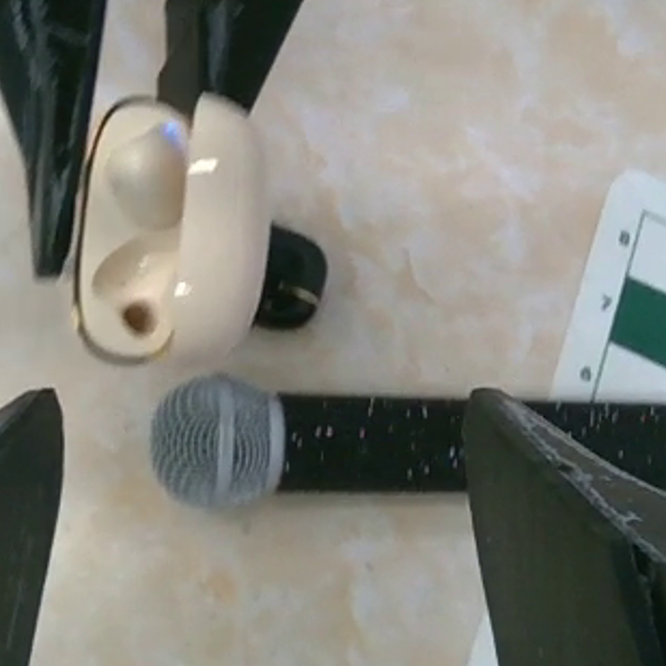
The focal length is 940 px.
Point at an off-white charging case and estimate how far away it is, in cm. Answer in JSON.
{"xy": [164, 279], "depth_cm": 18.1}
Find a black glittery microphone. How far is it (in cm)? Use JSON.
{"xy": [246, 440], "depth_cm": 33.6}
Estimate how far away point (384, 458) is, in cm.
35.6
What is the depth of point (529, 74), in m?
0.477
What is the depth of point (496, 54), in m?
0.478
